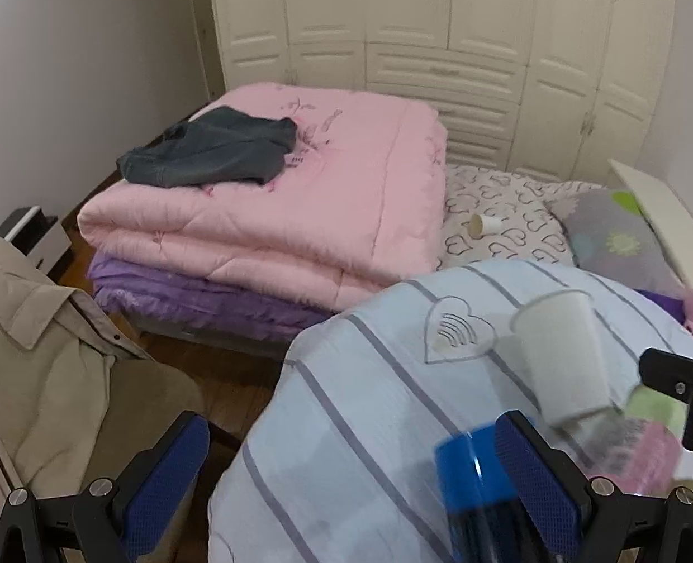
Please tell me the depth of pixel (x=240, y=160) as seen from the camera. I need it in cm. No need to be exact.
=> 72 centimeters
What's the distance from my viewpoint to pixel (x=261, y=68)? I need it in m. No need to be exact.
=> 1.59 meters
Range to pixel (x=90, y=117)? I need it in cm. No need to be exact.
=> 171 centimeters
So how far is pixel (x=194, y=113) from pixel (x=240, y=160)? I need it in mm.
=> 2847 millimeters
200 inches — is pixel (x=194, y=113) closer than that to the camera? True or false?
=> True
